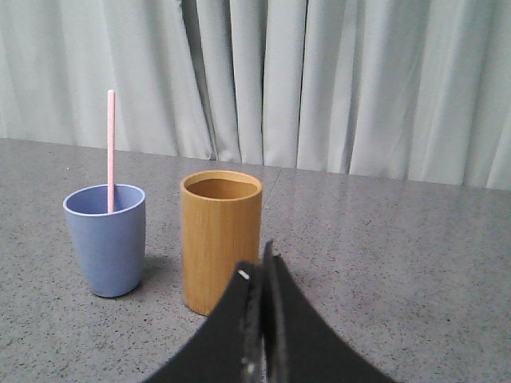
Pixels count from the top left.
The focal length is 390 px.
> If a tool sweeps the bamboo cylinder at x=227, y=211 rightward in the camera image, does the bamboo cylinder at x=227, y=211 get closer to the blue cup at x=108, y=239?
no
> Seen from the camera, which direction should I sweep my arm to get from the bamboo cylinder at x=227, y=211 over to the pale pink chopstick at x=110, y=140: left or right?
left
